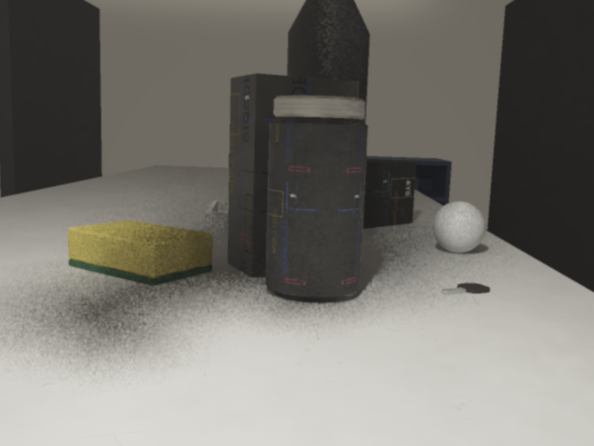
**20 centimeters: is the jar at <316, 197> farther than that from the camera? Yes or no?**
yes

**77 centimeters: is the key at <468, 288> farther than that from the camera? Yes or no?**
no

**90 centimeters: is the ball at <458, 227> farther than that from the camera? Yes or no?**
no

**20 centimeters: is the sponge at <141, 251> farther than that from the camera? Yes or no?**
yes

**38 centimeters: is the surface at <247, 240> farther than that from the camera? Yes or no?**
yes

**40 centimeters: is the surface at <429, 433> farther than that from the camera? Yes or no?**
no

